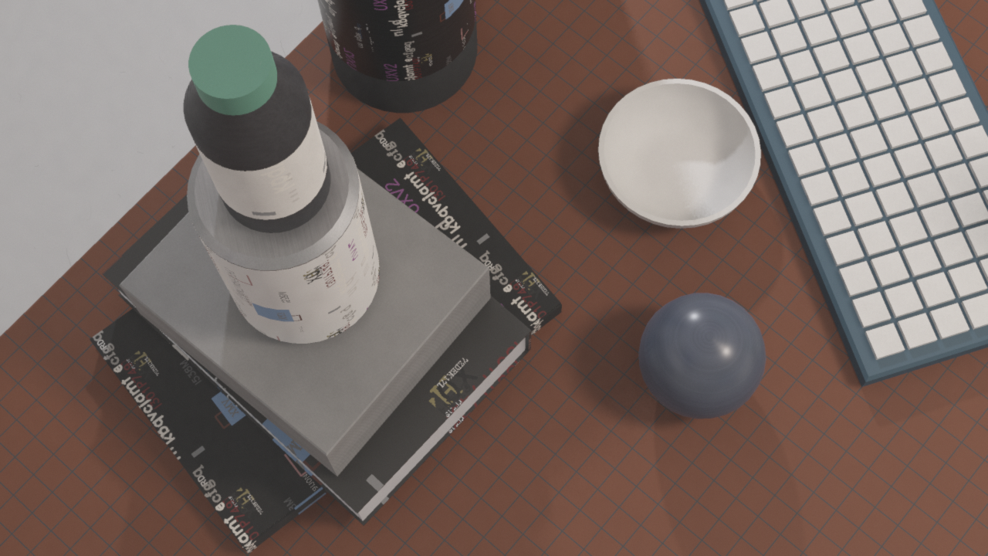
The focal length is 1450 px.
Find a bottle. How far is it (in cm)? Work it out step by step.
Pixel: (255, 130)
Edges: (198, 150), (311, 105)
Apparent span = √((311 - 198)² + (150 - 105)²) = 122 px
True span ≈ 4.5 cm
Depth = focal length · true span / apparent span = 1450 · 4.5 / 122 = 53.5 cm
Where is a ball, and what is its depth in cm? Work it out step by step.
Pixel: (702, 355)
Edges: (674, 299), (730, 412)
Apparent span = √((730 - 674)² + (412 - 299)²) = 126 px
True span ≈ 6.5 cm
Depth = focal length · true span / apparent span = 1450 · 6.5 / 126 = 74.8 cm
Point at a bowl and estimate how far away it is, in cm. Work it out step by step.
Pixel: (679, 153)
Edges: (607, 117), (750, 189)
Apparent span = √((750 - 607)² + (189 - 117)²) = 160 px
True span ≈ 9.0 cm
Depth = focal length · true span / apparent span = 1450 · 9.0 / 160 = 81.6 cm
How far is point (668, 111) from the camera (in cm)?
84.2
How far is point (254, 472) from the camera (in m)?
0.768
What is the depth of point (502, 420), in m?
0.791
